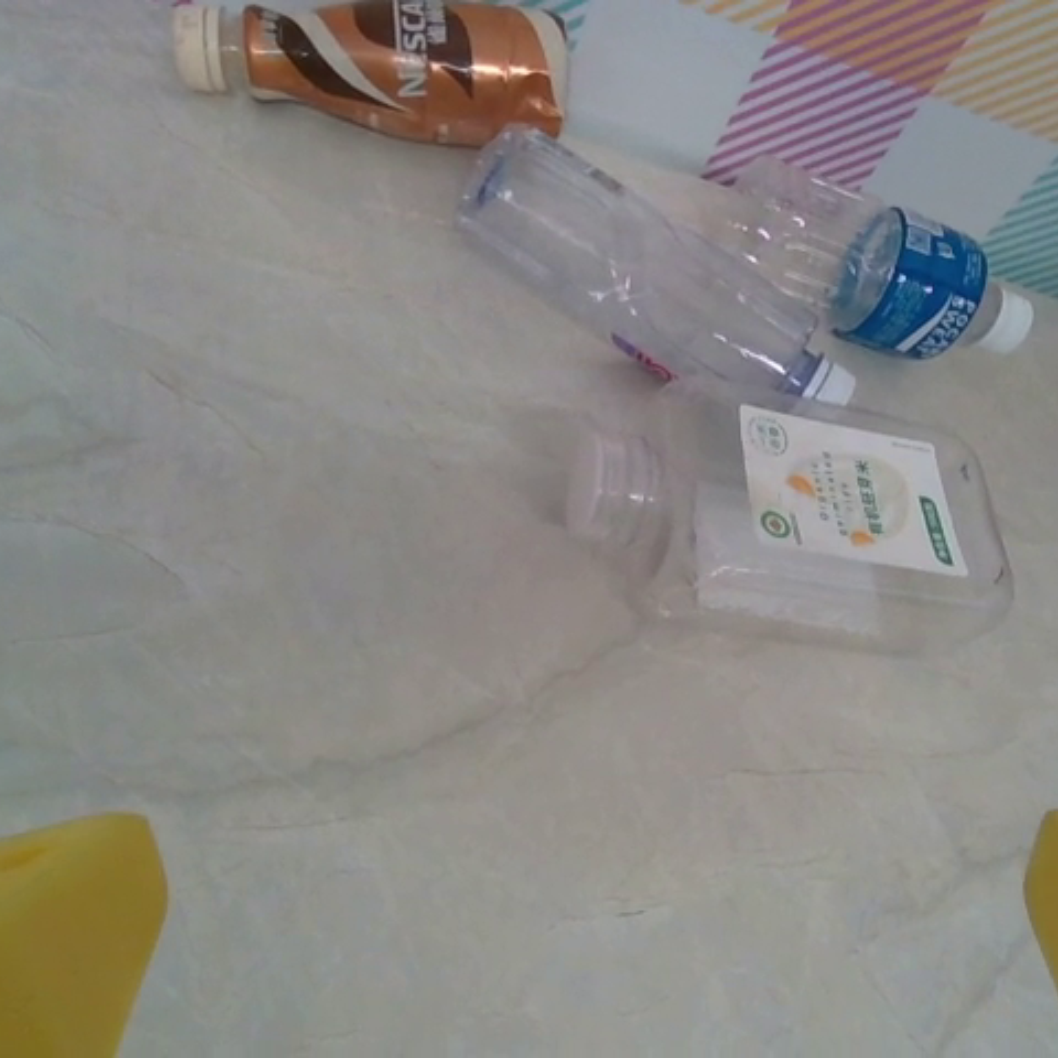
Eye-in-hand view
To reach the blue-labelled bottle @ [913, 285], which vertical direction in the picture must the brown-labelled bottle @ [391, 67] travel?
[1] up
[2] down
[2]
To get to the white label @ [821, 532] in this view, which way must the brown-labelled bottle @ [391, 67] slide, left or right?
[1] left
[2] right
[2]
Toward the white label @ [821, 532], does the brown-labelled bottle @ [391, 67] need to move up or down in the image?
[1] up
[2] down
[2]
